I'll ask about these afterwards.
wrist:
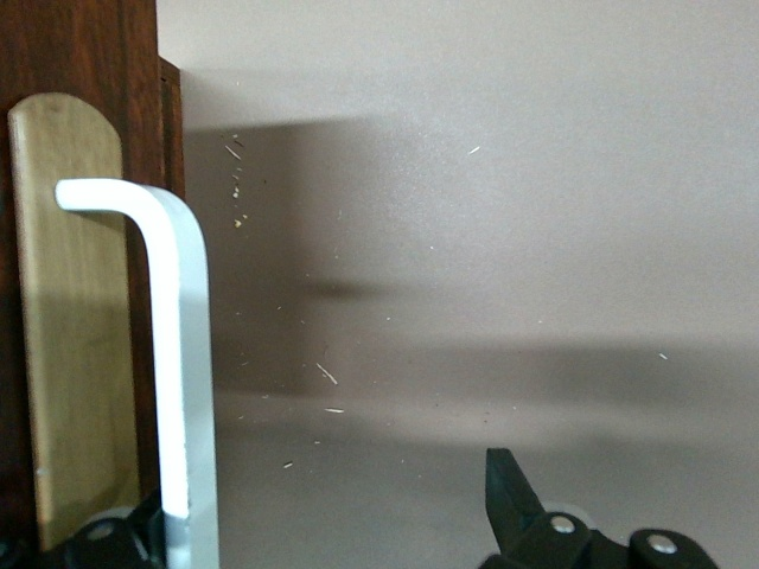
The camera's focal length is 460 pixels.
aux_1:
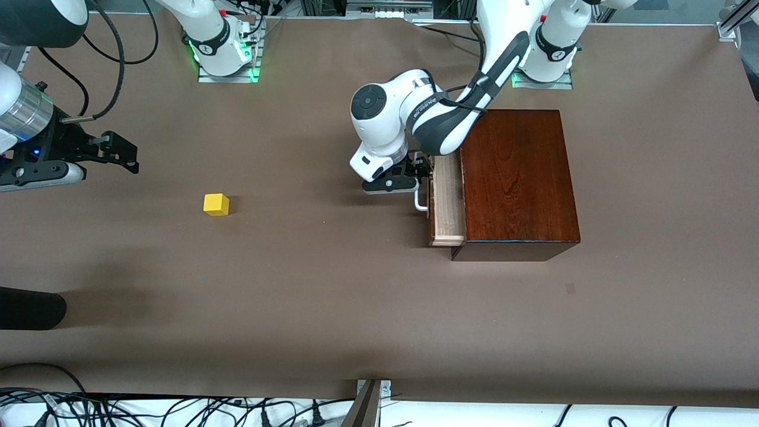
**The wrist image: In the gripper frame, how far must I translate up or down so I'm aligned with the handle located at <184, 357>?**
5.1 cm up.

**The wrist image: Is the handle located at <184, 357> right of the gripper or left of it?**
Left.

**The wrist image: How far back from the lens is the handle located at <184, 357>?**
Around 10.9 cm.

